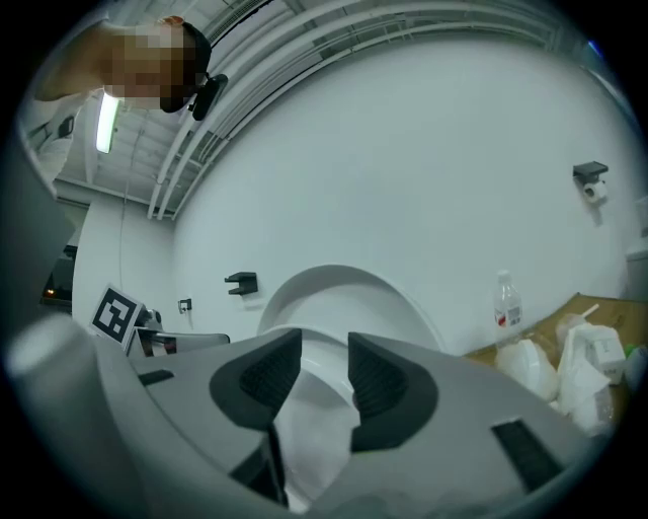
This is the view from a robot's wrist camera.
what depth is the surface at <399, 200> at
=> 459 millimetres.
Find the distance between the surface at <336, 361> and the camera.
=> 213 millimetres.
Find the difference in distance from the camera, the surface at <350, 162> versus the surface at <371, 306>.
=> 353 millimetres.
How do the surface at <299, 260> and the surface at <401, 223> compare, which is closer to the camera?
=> The surface at <401, 223>.
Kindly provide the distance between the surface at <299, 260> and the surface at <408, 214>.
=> 435 millimetres.
